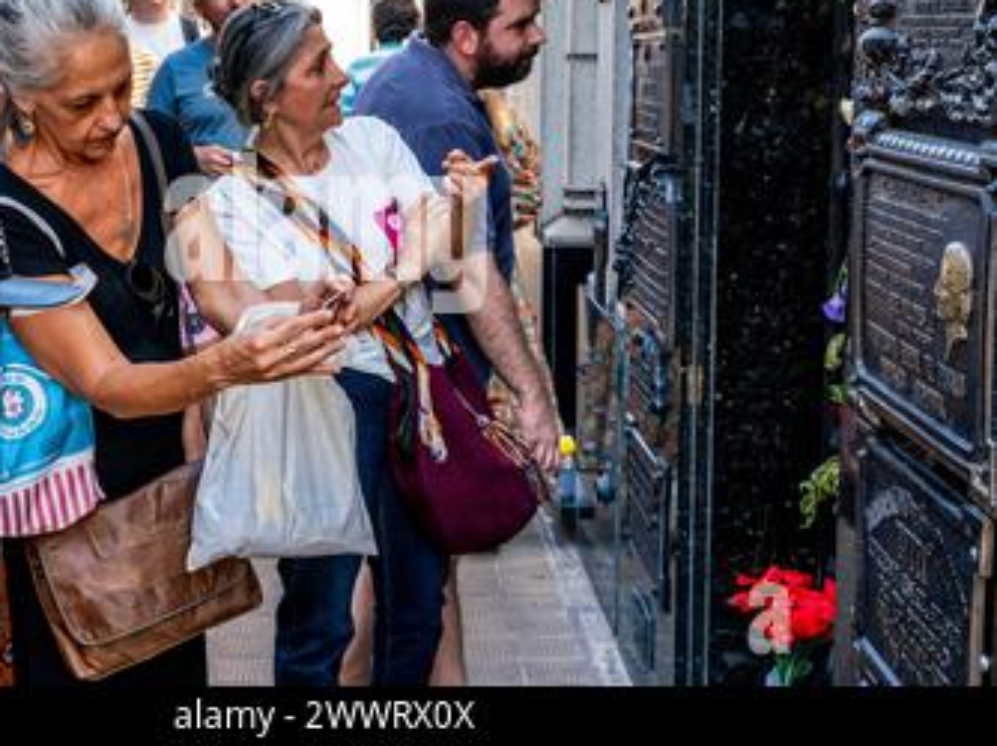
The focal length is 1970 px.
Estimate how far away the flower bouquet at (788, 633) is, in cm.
446.1
